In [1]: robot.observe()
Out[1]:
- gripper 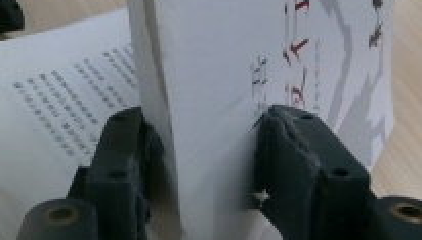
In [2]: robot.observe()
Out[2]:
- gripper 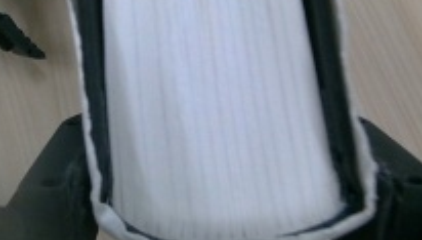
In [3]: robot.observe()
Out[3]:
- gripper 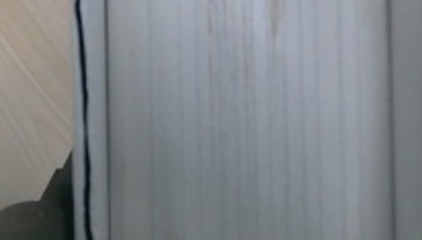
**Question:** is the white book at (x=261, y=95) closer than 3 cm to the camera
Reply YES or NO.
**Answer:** NO.

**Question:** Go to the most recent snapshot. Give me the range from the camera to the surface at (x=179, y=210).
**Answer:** Approx. 6.6 cm.

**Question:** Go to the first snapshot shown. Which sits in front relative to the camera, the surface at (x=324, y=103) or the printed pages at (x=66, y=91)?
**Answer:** The surface at (x=324, y=103).

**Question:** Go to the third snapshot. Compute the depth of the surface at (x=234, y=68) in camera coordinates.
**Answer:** Approx. 6.4 cm.

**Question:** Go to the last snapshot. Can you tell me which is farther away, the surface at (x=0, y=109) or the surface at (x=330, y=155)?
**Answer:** The surface at (x=0, y=109).

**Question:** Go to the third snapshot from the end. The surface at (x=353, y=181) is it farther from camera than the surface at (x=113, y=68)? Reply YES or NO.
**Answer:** NO.

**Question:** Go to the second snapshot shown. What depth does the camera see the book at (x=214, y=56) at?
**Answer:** Approx. 9.3 cm.

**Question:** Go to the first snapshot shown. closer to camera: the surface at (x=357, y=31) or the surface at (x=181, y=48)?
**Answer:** The surface at (x=181, y=48).

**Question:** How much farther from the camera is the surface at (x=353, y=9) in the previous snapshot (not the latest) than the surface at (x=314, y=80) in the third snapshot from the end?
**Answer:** 15.7 cm.

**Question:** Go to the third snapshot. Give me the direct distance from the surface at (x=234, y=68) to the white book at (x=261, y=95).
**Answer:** Approx. 0.5 cm.

